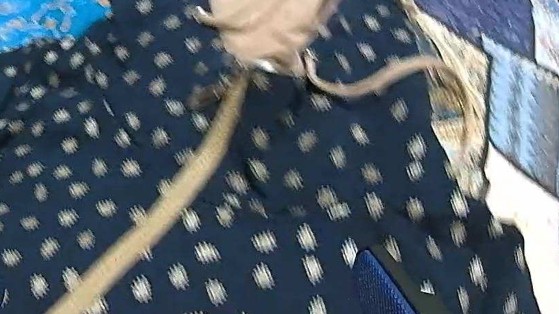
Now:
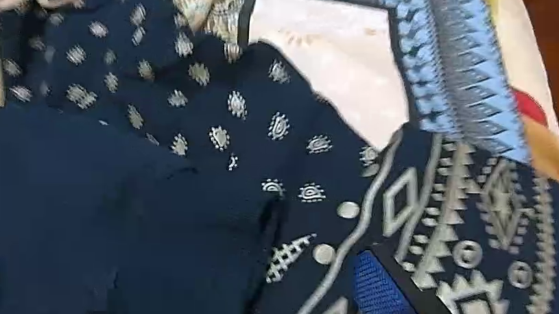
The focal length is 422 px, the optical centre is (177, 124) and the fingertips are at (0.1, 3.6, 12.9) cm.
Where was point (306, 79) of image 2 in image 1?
[528, 267]
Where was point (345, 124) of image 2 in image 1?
[539, 312]
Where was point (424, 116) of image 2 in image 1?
out of view
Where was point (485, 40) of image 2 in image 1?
out of view
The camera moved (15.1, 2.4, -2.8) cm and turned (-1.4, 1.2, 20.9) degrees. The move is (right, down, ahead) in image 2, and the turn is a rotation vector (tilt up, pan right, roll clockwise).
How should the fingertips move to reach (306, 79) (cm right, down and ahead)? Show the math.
Same point in image 1: (528, 267)
Lens distortion: too large to triangulate
Depth by eye: about 20.2 cm
Right of the camera: about 6.4 cm
Down from the camera: about -2.3 cm
Offset = (right, down, depth) - fingertips = (6.4, -2.3, 20.2) - (0.1, 3.6, 12.9) = (6.3, -5.9, 7.3) cm
Is that point where the fingertips would close? no
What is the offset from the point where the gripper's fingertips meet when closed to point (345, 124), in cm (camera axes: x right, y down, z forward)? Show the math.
Same point in image 1: (539, 312)
Lens distortion: too large to triangulate
Depth by eye: about 19.1 cm
Right of the camera: about 8.1 cm
Down from the camera: about 0.0 cm
Offset = (right, down, depth) - fingertips = (8.1, 0.0, 19.1) - (0.1, 3.6, 12.9) = (8.0, -3.6, 6.2) cm
Is that point where the fingertips would close? no
